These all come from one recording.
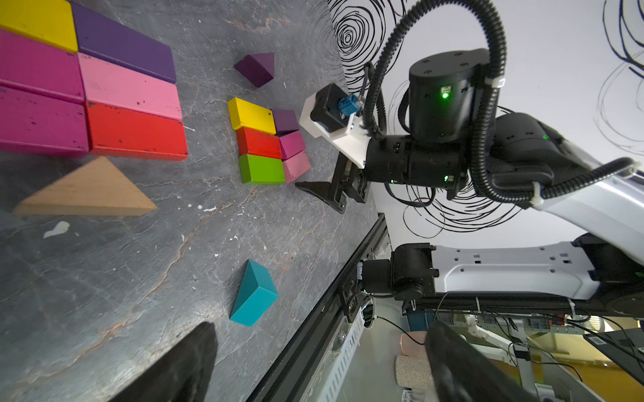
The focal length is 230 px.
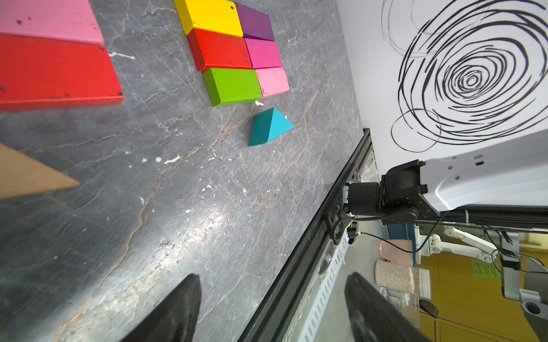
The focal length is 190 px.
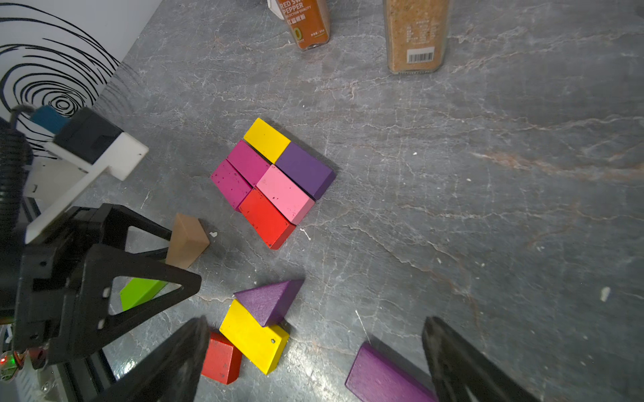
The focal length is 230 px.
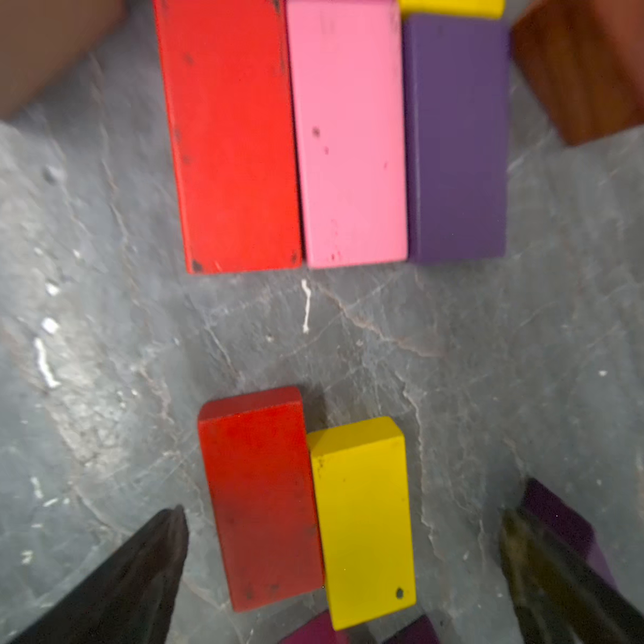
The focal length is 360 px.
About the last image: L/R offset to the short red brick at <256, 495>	0.027m to the left.
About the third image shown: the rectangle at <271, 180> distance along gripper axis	0.155m.
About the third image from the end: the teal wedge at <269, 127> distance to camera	0.206m.
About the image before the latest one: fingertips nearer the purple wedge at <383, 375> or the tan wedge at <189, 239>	The purple wedge.
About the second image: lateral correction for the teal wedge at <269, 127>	0.003m to the left.
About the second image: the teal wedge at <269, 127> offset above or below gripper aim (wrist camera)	0.036m up.
